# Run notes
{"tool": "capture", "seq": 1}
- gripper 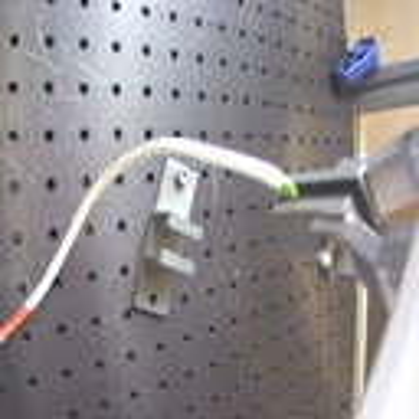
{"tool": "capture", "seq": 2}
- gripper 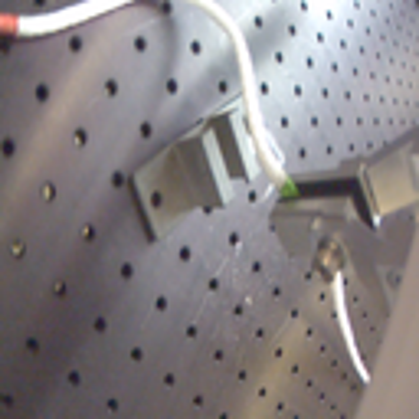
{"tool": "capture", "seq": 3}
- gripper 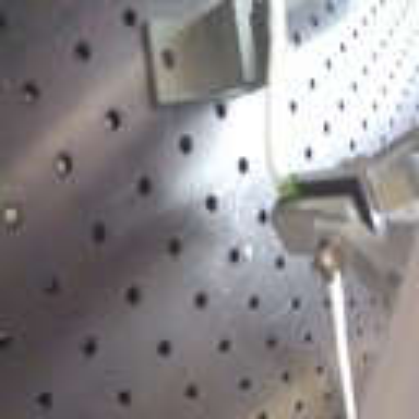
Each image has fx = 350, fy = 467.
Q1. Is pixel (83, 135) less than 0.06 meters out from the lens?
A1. no

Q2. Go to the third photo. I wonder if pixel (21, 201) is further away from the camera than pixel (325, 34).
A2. no

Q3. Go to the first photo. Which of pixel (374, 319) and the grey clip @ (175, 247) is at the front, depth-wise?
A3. grey clip @ (175, 247)

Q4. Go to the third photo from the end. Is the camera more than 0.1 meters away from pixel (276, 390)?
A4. yes

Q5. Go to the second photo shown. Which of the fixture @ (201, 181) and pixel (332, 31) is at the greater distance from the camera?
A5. pixel (332, 31)

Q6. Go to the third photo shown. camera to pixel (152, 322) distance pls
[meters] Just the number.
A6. 0.145

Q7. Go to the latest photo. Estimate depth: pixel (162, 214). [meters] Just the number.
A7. 0.147

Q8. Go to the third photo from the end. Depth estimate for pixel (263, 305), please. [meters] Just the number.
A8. 0.321

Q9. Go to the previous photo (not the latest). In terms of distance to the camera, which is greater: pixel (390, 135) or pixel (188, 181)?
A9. pixel (390, 135)

